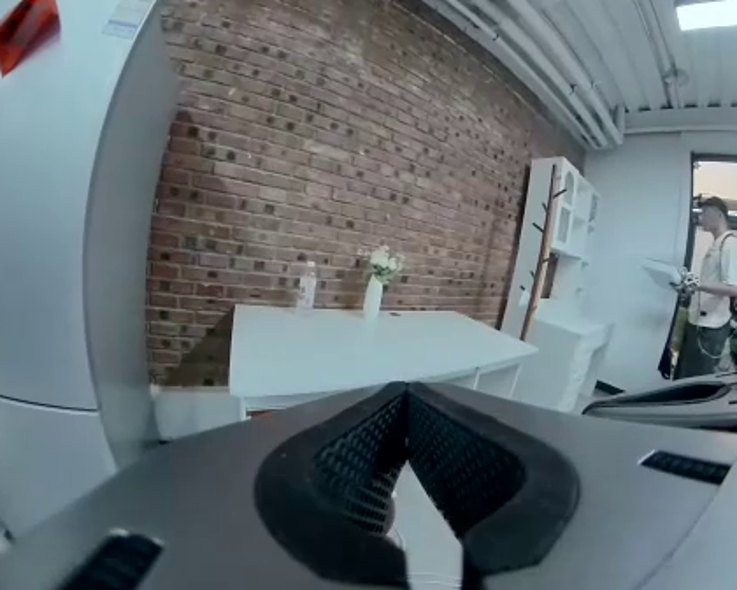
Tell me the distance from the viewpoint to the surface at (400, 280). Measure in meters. ~1.372 m
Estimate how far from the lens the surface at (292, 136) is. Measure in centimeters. ~93.6 cm
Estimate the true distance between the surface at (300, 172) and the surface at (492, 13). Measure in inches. ~55.0 in
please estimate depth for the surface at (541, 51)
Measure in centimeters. ~103.2 cm
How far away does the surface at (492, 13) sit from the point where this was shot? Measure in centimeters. ~85.8 cm
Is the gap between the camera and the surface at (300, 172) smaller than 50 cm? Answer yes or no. no
